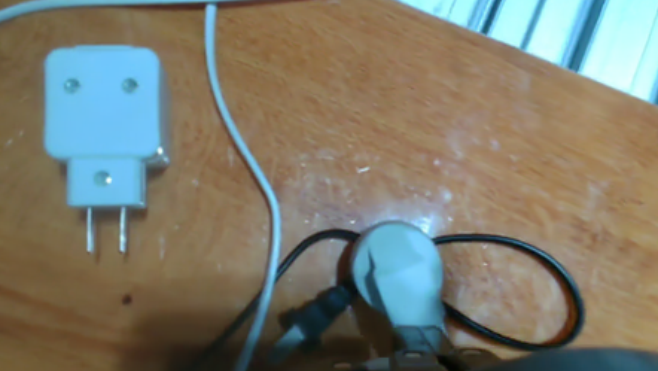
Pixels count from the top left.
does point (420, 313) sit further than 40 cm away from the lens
No
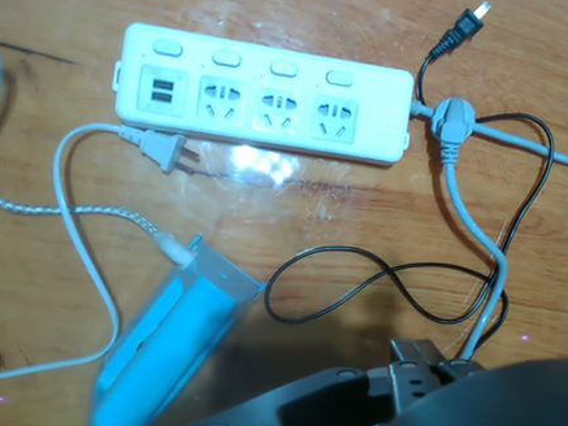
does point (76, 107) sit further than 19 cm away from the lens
Yes
